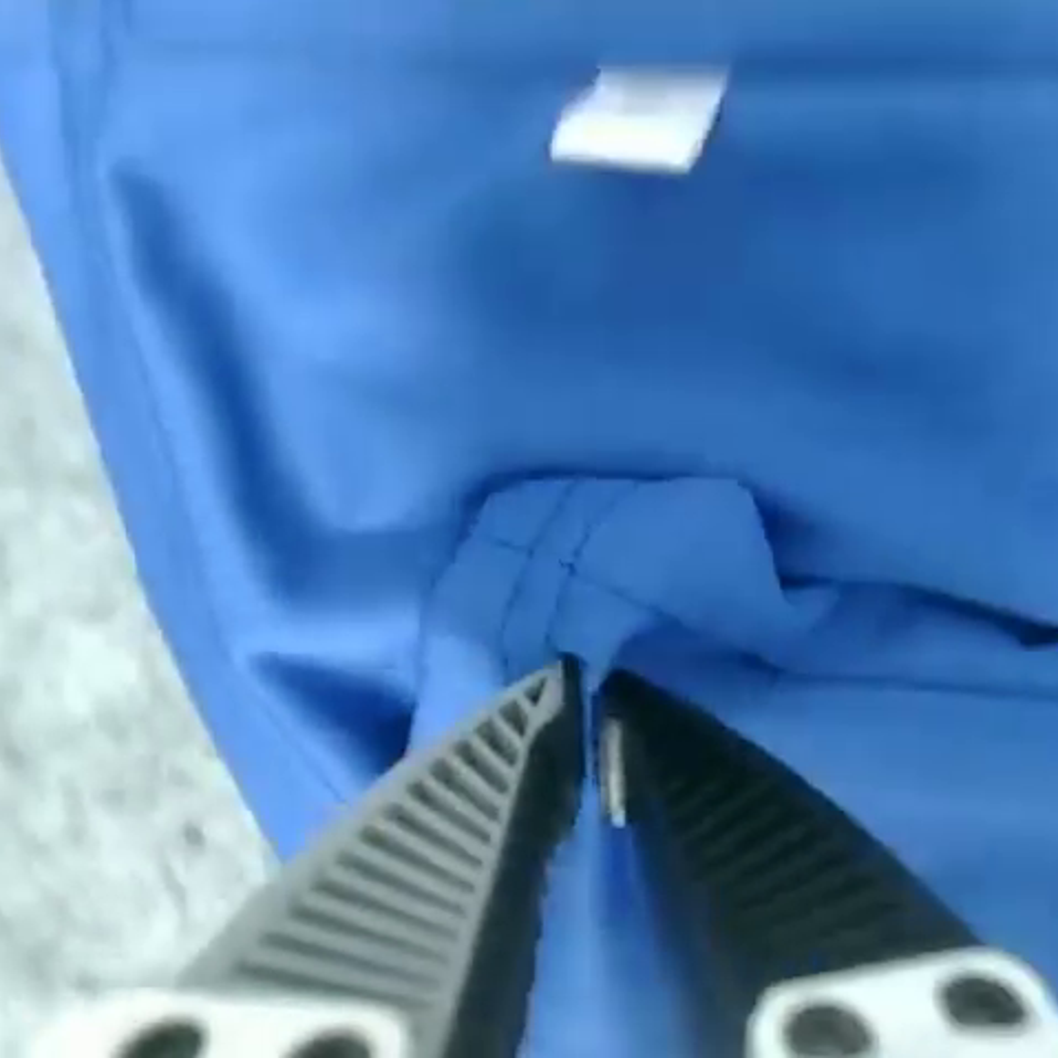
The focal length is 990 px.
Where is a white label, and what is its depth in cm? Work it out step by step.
Pixel: (641, 113)
Endpoints: (557, 120), (716, 120)
Size in pixels = 716 - 557 = 159 px
Real size ≈ 1.7 cm
Distance = focal length * real size / size in pixels = 990 * 1.7 / 159 = 10.6 cm
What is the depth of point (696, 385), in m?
0.121
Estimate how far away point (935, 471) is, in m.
0.124
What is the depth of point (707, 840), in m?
0.099
